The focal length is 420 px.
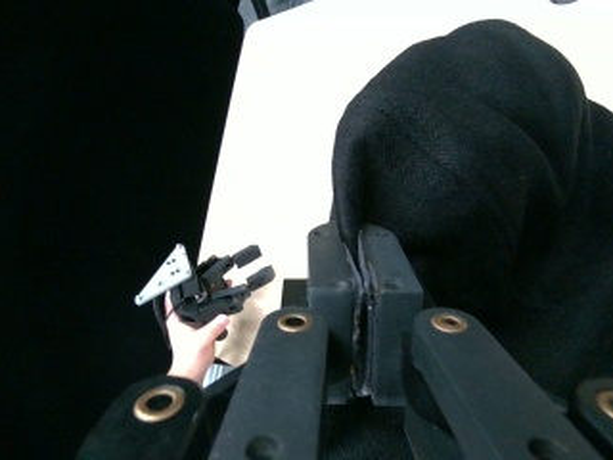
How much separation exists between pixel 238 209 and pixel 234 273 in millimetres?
113

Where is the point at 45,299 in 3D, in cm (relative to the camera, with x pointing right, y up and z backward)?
(-71.1, -19.1, -113.6)

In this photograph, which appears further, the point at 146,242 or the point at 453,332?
the point at 146,242

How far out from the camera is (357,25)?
59.1 cm

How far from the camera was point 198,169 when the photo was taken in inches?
55.63

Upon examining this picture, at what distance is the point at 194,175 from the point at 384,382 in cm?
139.3

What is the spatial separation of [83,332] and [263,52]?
97.0cm

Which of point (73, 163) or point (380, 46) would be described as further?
point (73, 163)

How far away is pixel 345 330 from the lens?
0.279 ft

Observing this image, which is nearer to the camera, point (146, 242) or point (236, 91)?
point (236, 91)

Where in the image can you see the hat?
(499, 192)

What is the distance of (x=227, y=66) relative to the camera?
4.742 ft

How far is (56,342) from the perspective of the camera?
1170 millimetres

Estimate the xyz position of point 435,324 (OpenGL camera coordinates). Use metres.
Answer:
(0.023, -0.017, -0.072)

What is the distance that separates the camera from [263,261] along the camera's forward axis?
651 mm

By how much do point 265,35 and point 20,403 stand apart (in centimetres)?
114.2

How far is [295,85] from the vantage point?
661 millimetres

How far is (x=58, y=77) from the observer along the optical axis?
1095 millimetres
